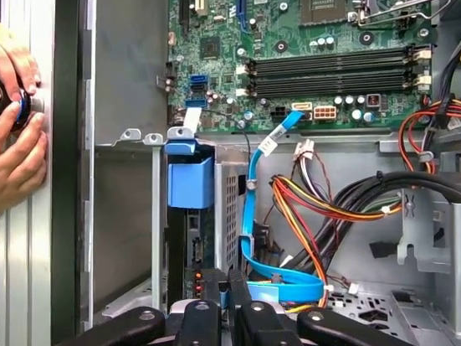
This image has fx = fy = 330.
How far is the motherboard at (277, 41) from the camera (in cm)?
30.4
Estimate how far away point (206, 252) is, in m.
0.200
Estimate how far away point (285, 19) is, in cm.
31.5
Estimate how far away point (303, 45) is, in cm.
31.0
